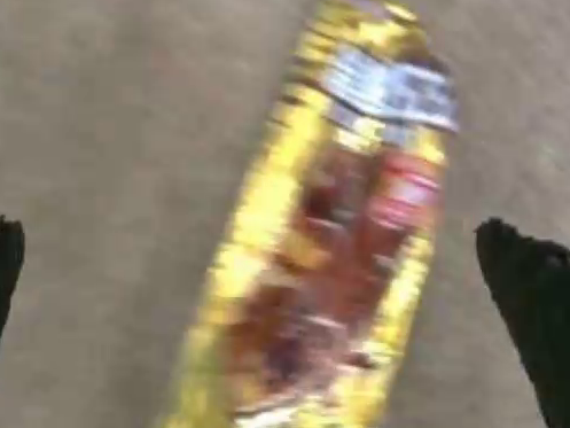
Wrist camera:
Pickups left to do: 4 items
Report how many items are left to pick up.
There are 4 items left to pick up.
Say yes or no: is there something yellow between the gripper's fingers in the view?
Yes, there is.
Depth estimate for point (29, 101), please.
7.9 in
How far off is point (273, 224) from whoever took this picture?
7.8 in
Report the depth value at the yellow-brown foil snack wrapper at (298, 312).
7.7 in
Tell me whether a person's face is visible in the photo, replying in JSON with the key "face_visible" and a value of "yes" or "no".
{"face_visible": "no"}
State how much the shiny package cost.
I can't tell what the package cost from a photo.
